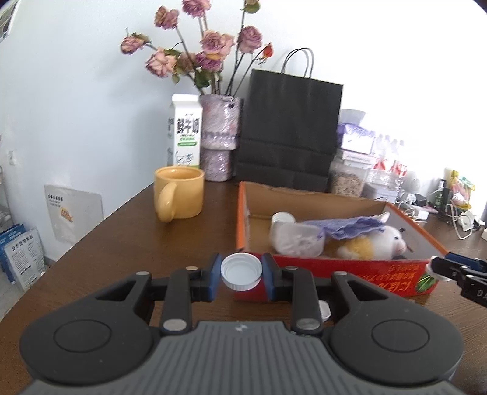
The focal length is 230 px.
Distance of the table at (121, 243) from the lens (cm)?
~30.8 cm.
What gripper opening do I need for the yellow mug (cm)?
~9.3 cm.
Between the yellow mug and the red box, which is further from where the shot was taken?
The yellow mug.
